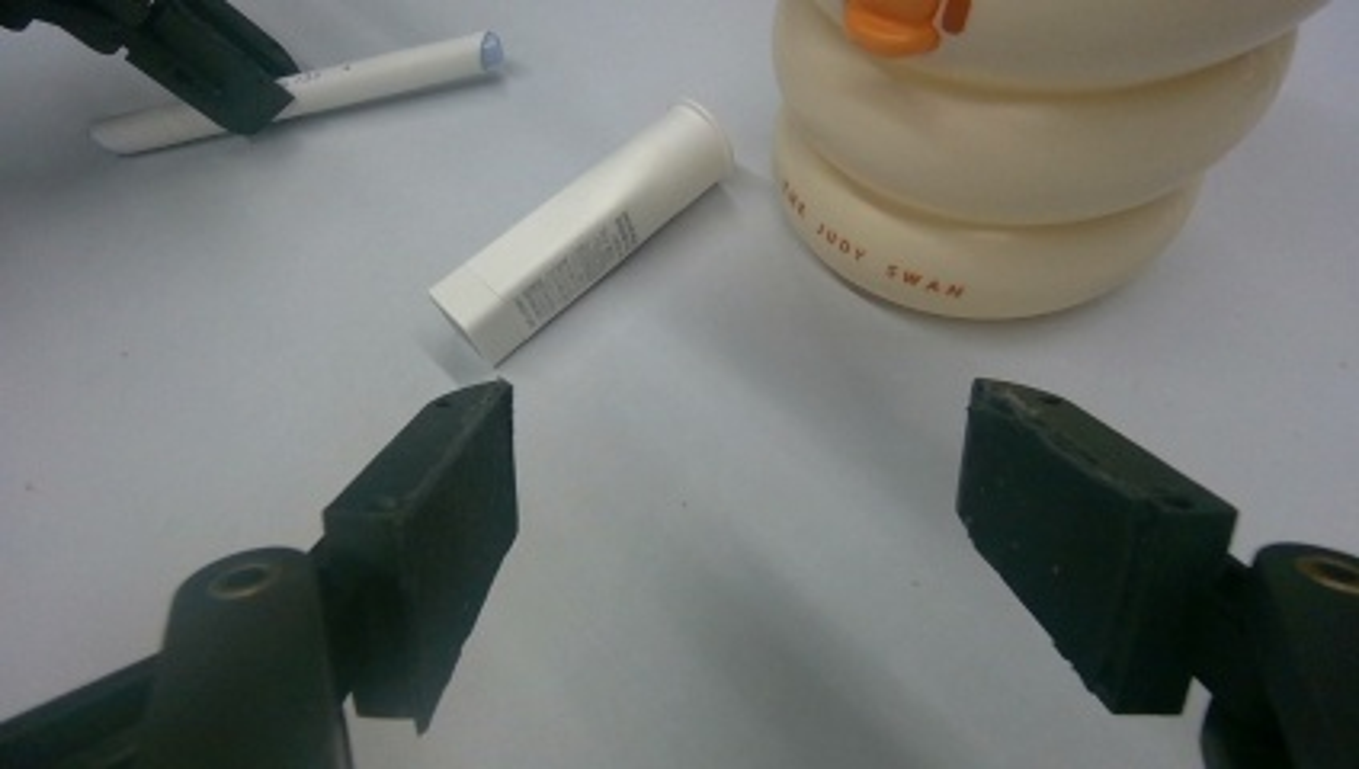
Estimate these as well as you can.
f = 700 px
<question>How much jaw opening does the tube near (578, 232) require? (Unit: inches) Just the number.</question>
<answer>0.9</answer>
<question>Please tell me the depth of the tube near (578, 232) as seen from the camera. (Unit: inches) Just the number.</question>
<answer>6.9</answer>
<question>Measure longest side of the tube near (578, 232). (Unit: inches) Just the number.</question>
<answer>3.5</answer>
